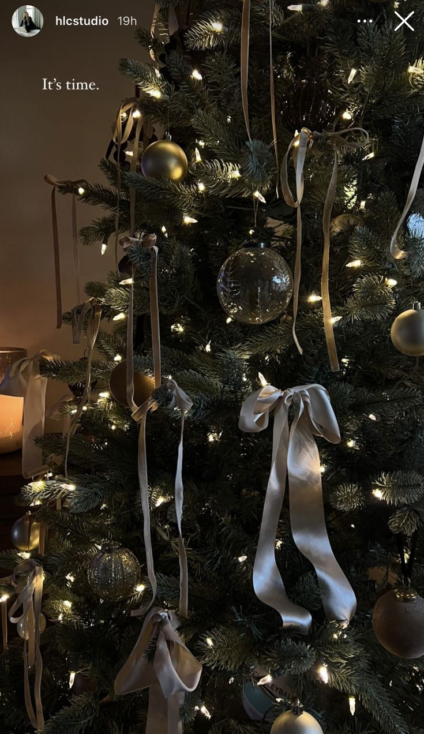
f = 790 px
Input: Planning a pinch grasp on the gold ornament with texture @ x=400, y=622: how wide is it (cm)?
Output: roughly 7.3cm
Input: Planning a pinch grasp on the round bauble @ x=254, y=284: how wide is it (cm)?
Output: roughly 8.1cm
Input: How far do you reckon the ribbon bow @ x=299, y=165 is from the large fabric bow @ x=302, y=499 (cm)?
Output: roughly 34.5cm
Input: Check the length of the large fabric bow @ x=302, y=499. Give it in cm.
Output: roughly 24.8cm
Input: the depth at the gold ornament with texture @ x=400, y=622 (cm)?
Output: roughly 80.4cm
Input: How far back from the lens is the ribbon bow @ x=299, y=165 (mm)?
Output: roughly 814mm
